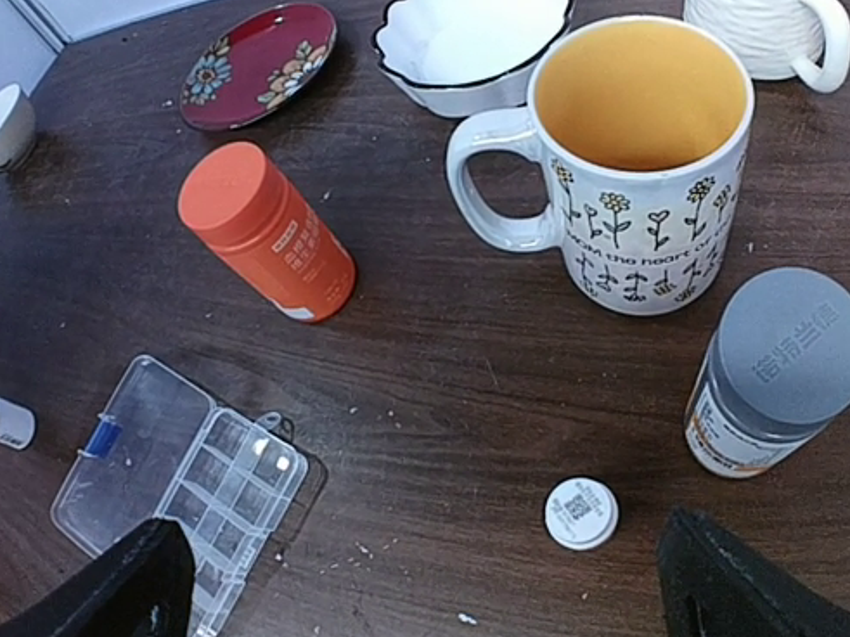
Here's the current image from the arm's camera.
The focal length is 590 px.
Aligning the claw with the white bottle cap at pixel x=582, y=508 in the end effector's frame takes 2.4 inches right and 3.2 inches down.
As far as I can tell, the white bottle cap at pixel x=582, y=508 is 7.8 inches from the camera.
